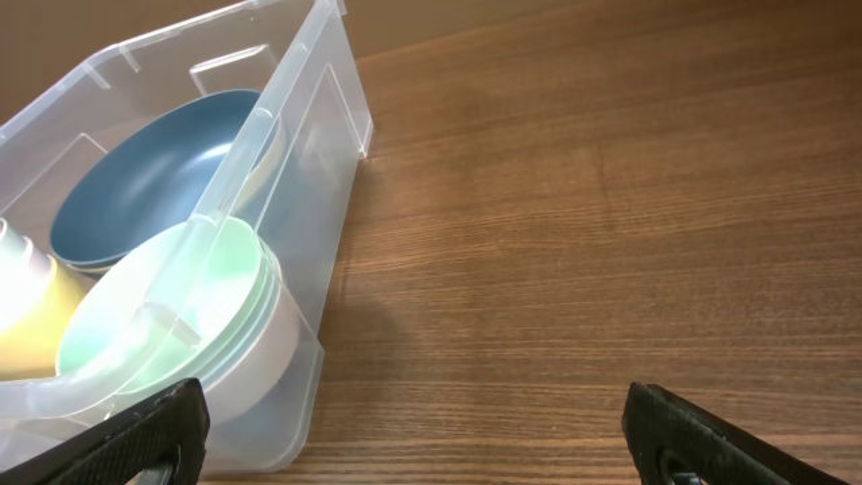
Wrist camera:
TCP correction for the container at (267, 46) (centimeters) = 15.7 left; 6.8 up
